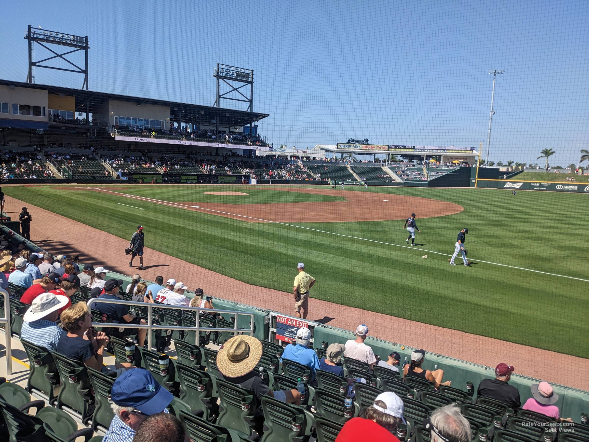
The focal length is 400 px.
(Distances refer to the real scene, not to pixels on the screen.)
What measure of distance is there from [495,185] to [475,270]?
48.6m

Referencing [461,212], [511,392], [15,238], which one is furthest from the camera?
[461,212]

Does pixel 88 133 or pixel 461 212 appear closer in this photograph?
pixel 461 212

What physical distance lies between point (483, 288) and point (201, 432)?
41.0ft

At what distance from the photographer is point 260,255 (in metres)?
16.6

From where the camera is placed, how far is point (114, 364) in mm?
4859

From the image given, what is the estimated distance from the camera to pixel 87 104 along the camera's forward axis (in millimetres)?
51375

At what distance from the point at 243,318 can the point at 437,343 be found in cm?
462

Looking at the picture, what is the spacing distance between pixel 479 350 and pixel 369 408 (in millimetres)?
7522

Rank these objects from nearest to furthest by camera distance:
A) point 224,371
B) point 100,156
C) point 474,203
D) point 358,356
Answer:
point 224,371 < point 358,356 < point 474,203 < point 100,156

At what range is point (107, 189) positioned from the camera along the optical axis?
36.8 meters

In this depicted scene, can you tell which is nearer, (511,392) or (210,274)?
(511,392)

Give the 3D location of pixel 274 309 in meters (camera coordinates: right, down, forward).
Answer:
(-0.54, 2.44, 11.14)

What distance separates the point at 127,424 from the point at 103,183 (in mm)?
44448

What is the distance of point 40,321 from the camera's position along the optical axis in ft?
15.1

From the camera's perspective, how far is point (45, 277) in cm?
672

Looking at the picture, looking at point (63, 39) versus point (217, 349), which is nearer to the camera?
point (217, 349)

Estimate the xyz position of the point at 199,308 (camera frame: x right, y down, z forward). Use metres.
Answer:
(-1.51, 1.39, 6.42)

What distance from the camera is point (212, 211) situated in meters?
27.6

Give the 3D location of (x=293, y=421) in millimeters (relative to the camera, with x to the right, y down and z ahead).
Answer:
(-8, 1816, 3637)

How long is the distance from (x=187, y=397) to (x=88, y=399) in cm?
100

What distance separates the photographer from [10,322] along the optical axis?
5281 mm

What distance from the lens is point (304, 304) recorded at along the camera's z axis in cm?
1008
